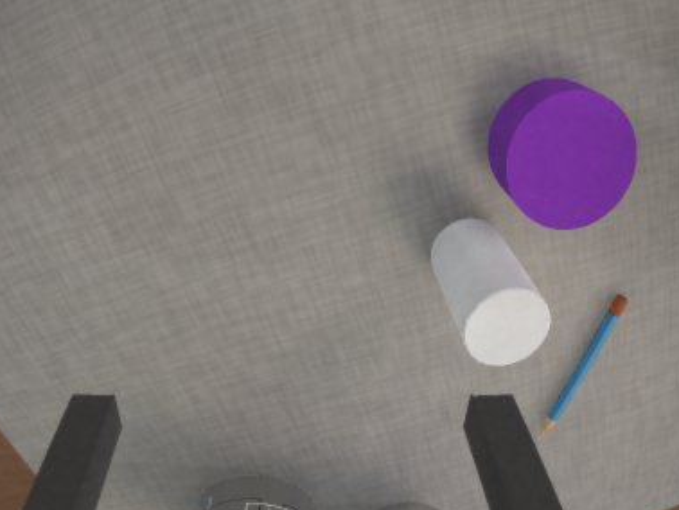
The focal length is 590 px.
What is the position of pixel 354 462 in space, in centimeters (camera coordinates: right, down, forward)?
(1.0, 11.9, 32.8)

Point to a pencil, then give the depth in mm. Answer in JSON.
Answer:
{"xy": [586, 361], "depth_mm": 298}

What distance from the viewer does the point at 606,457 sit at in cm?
34.4

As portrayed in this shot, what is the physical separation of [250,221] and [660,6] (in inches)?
8.20

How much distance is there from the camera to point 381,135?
24.4 cm

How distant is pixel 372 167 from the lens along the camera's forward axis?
250mm

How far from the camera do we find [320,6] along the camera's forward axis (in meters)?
0.218

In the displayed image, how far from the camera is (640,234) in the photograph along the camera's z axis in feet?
0.892

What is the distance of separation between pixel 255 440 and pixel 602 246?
0.692 feet

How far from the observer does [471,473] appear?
0.339 meters

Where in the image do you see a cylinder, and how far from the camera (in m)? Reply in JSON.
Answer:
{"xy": [489, 293], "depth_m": 0.208}

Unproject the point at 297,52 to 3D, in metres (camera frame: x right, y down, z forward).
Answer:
(-0.016, -0.080, 0.226)

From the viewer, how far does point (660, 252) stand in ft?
0.910

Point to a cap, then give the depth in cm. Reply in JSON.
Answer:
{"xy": [563, 153], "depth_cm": 22.4}

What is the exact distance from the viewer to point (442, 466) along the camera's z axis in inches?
13.17
